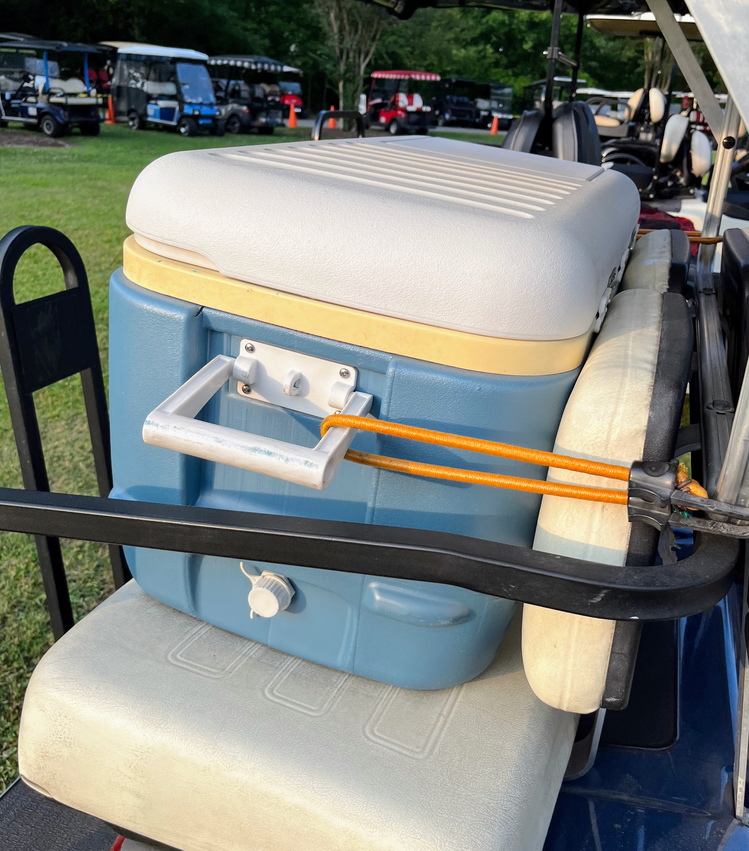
**Say whether the white cooler lid at (399,230) is located less than 0.5m from the camera that shot this.**
no

**Distance of the orange bungee cord at (483,449) relative to the white cooler lid at (399,230)? [m] Round it.**
I get 0.21m.

**I'd like to know the distance between the yellow cooler rim at (351,320) and pixel (148,212). [m] Round it.**
Close to 0.23m.

